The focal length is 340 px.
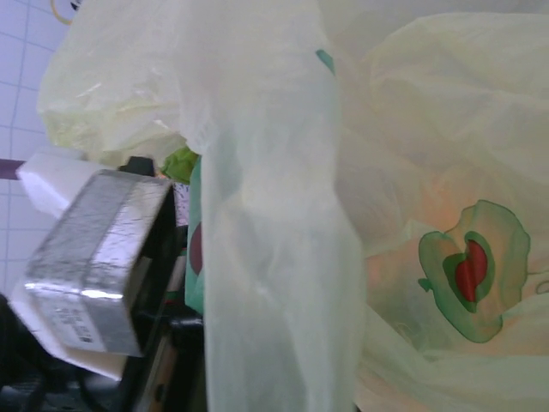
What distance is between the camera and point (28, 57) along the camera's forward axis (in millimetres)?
670

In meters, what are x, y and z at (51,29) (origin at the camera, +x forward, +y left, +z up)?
(0.693, 0.474, 0.370)

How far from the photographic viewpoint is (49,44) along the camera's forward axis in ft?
2.27

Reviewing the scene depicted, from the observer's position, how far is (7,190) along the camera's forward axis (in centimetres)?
66.2

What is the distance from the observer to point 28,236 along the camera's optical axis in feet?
2.27

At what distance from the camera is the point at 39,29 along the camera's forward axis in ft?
2.23

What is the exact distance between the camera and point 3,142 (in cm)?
65.4

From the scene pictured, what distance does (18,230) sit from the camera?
680 mm

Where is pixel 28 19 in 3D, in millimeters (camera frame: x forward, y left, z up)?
(666, 499, 375)

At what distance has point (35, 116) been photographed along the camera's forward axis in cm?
68.6

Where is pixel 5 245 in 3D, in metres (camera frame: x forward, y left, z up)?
(0.667, 0.547, -0.077)

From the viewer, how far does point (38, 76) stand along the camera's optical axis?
2.246 ft
